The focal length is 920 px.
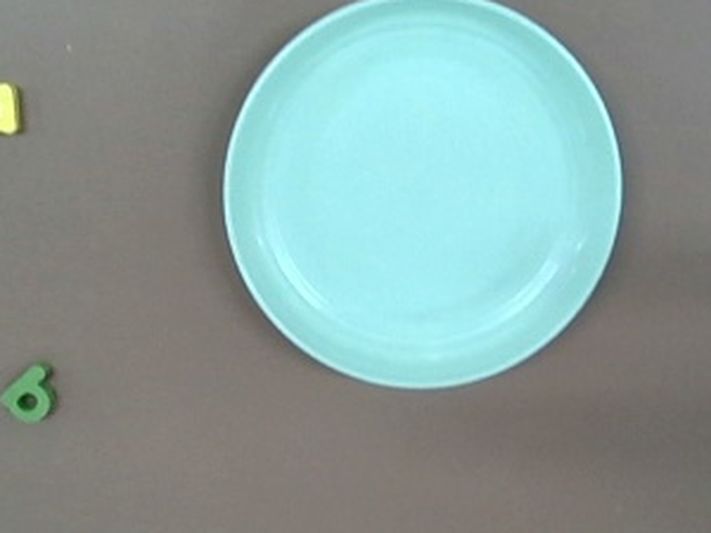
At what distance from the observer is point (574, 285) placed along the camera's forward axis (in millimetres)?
472

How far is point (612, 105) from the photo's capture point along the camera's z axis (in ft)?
1.546

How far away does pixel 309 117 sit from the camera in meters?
0.468

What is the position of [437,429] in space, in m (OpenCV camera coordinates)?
(0.046, 0.093, 0.513)

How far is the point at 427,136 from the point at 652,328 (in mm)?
162

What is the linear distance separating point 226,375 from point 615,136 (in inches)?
9.62

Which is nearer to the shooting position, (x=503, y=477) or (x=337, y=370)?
(x=337, y=370)

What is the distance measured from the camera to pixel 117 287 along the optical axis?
0.500 m

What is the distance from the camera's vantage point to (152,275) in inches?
19.60

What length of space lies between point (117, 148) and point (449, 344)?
0.202 meters

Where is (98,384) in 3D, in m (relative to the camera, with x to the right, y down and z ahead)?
(-0.143, 0.067, 0.513)

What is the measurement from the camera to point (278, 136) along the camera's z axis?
467 mm

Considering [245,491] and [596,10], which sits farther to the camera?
[245,491]

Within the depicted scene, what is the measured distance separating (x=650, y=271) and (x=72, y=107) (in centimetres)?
31.4

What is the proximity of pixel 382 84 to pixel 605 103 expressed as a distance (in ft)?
0.375

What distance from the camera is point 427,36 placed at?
0.456 metres

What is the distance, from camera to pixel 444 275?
48.9 cm

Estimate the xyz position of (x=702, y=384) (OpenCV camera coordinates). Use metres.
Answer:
(0.194, 0.066, 0.502)

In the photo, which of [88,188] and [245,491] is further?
[245,491]

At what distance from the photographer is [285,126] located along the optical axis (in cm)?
46.7

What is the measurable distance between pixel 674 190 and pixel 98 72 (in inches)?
11.91
